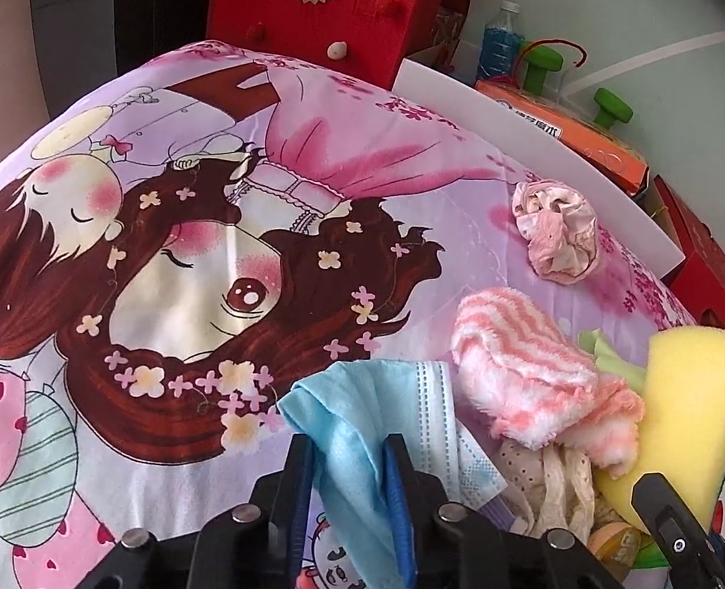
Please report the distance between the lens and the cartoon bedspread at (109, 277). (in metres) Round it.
It's roughly 0.15 m from the lens.
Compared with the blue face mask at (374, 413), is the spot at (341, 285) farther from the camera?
yes
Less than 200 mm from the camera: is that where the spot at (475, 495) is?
yes
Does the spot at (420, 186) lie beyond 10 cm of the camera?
yes
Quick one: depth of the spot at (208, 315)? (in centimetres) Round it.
Around 15 cm.
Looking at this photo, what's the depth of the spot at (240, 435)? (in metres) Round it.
0.13 m from the camera.
